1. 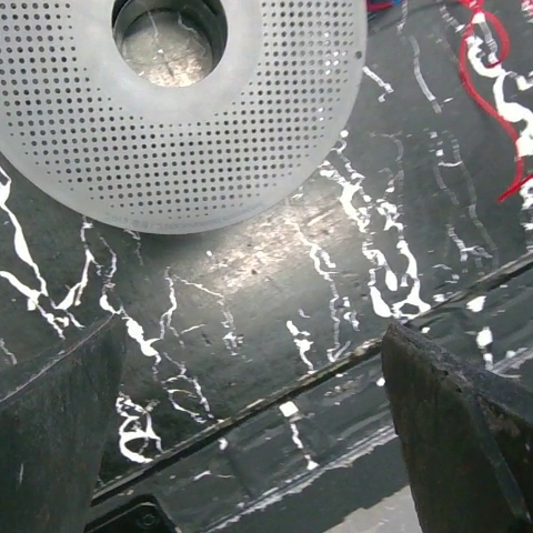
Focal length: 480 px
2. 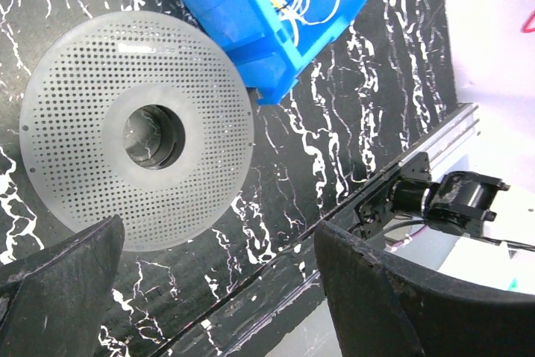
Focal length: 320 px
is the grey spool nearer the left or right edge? left
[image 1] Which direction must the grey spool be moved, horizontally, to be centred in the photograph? right
